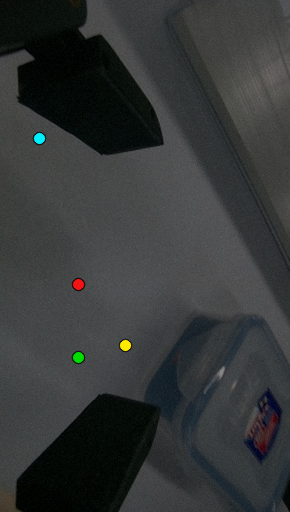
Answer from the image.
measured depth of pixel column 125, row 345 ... 16.7 centimeters.
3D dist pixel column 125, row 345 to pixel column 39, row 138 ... 13.0 centimeters.
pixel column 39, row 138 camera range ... 13.6 centimeters.
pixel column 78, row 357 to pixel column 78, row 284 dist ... 4.1 centimeters.
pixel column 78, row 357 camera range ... 14.9 centimeters.
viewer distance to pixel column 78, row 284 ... 14.9 centimeters.
